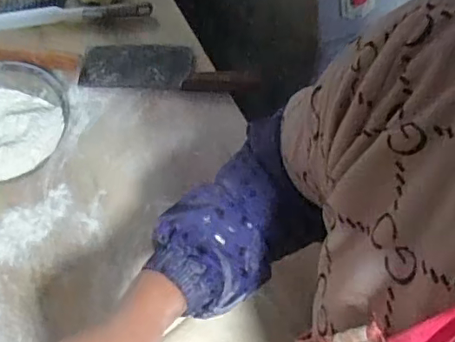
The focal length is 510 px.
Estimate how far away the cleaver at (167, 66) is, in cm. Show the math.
Endpoints: (78, 72), (255, 78)
Physical size: about 27.6 cm
Apparent size = sqrt((255 - 78)^2 + (78 - 72)^2) = 177 px
Depth = focal length * physical size / apparent size = 510 * 27.6 / 177 = 79.5 cm
